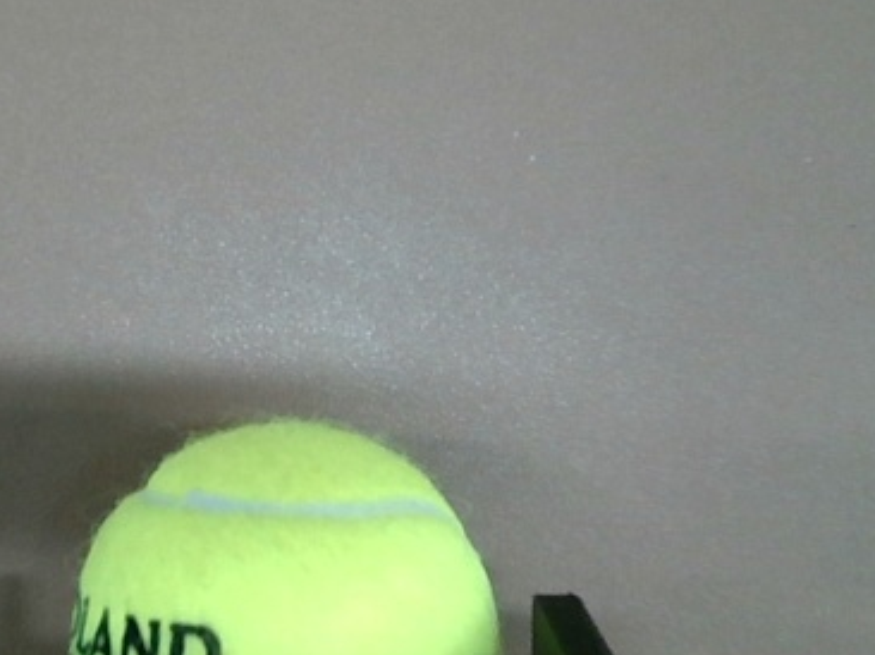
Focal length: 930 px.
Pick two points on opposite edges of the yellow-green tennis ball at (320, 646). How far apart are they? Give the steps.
True size ≈ 6.1 cm
Edge pixels: (72, 646), (498, 646)
Apparent size = 498 - 72 = 426 px
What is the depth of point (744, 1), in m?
0.20
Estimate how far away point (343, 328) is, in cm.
18.4
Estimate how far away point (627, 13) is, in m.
0.20
